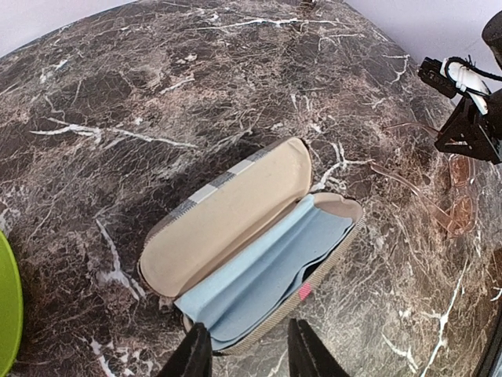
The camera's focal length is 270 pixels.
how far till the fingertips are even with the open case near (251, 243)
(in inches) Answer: 3.9 in
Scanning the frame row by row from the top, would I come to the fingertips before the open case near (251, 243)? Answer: no
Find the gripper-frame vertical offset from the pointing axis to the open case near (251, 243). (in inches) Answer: down by 1.1 in
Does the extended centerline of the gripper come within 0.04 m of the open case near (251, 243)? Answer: yes
